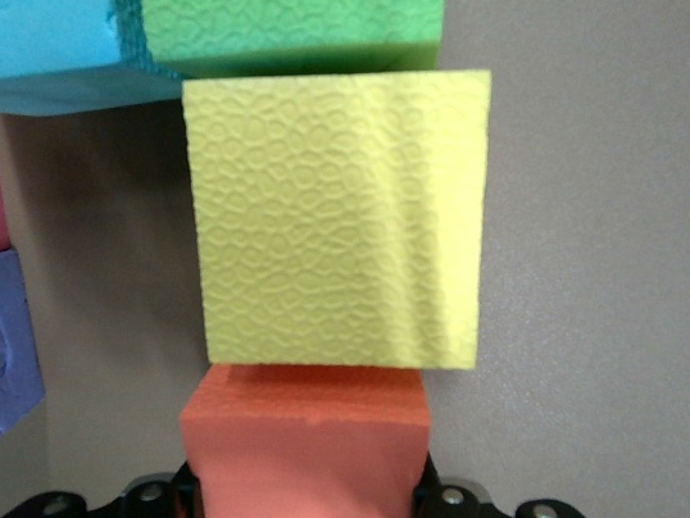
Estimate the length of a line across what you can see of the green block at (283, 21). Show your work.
True size ≈ 5.8 cm
Endpoints: (144, 21), (441, 21)
Apparent size = 441 - 144 = 297 px
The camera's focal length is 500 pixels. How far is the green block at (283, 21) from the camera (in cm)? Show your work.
Depth = focal length × true size / apparent size = 500 × 5.8 / 297 = 9.8 cm
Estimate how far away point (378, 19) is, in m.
0.093
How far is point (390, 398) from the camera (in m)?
0.120
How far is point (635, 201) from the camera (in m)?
0.153
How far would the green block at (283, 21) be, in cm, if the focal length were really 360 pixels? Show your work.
Depth = focal length × true size / apparent size = 360 × 5.8 / 297 = 7.0 cm
